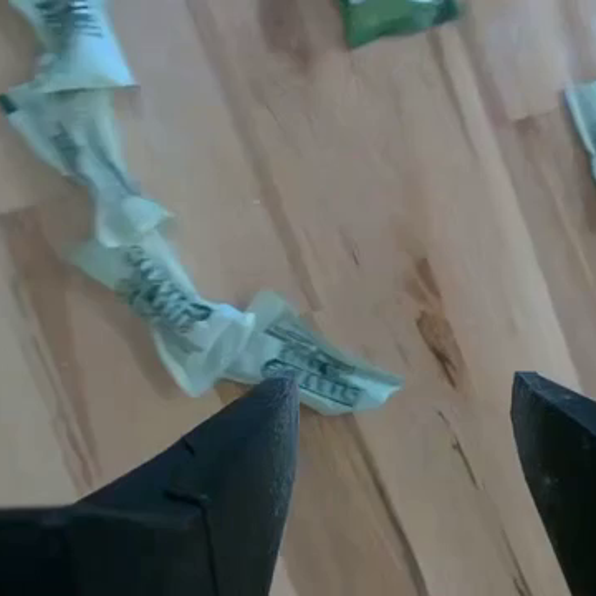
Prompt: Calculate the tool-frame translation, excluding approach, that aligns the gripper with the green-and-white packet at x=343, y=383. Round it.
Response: left 0.02m, down 0.04m

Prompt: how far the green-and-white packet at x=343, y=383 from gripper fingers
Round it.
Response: 0.08m

